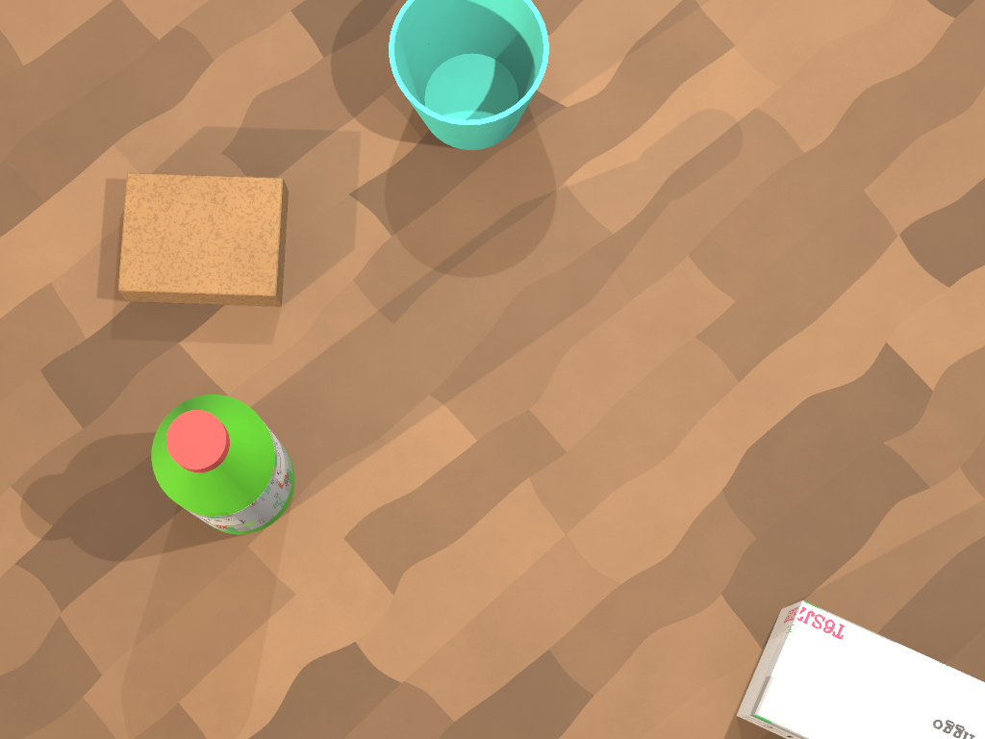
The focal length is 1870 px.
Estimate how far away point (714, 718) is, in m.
1.065
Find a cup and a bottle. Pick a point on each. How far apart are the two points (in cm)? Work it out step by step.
Cup: at (468, 65), depth: about 113.3 cm
Bottle: at (223, 464), depth: about 95.1 cm
Difference in the image plane: about 26.2 cm
Depth difference = 113.3 - 95.1 = 18.2 cm
Total distance = sqrt(difference in the image plane^2 + depth difference^2) = sqrt(26.2^2 + 18.2^2) = 31.9 cm
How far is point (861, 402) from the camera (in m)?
1.097
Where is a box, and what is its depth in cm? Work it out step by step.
Position in the image: (204, 240)
Opposite edges: (122, 236), (284, 242)
Size in the image = sqrt((284 - 122)^2 + (242 - 236)^2) = 162 px
Actual size: about 9.5 cm
Depth = focal length * actual size / size in the image = 1870 * 9.5 / 162 = 109.7 cm
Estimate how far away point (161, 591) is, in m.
1.080
